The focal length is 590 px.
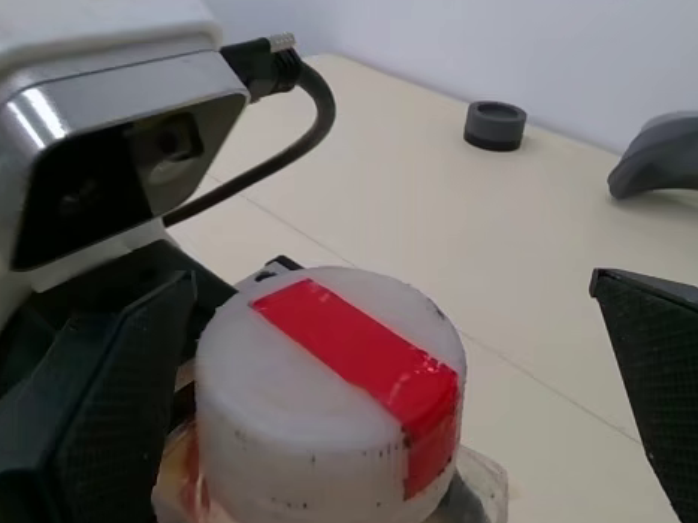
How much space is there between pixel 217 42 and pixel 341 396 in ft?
0.216

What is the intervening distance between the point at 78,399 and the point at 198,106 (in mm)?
53

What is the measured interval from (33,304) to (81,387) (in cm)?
7.0

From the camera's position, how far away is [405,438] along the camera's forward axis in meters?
0.080

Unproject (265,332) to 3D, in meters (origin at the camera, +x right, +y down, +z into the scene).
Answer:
(-0.013, 0.011, 0.091)

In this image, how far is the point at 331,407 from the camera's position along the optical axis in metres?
0.080

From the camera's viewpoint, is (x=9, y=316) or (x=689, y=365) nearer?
(x=689, y=365)

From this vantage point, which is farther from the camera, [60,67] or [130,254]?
[130,254]

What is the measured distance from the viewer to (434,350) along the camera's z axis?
3.48 inches

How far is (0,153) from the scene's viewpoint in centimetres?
8.2

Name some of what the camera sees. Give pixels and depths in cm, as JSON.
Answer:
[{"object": "cap", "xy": [329, 408], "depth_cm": 8.0}]

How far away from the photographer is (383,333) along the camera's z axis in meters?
0.090

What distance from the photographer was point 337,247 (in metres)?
0.451

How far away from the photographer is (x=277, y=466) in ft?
0.264

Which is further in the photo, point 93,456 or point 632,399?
point 632,399

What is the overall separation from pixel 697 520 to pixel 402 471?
0.122 ft

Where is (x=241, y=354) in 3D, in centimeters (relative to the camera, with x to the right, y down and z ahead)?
(-1.6, 1.4, 8.8)

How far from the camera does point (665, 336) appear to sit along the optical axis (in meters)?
0.083
